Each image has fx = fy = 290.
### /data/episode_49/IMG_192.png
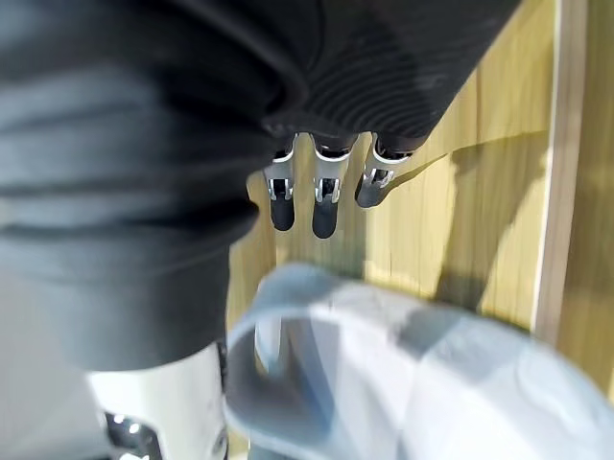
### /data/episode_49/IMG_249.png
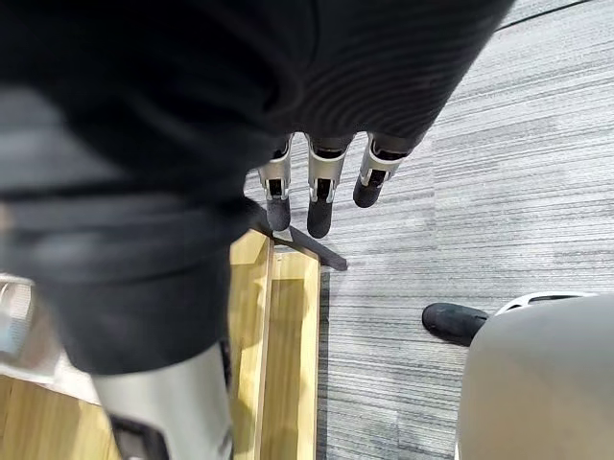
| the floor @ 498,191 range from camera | 517 mm |
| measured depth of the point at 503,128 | 538 mm |
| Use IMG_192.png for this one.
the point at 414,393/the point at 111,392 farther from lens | the point at 414,393 |
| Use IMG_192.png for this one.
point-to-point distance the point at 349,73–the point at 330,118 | 14 mm |
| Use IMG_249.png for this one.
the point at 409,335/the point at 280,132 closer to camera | the point at 280,132 |
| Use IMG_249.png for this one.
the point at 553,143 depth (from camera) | 498 mm |
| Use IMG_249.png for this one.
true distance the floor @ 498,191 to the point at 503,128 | 128 mm |
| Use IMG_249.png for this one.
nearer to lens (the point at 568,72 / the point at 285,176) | the point at 285,176 |
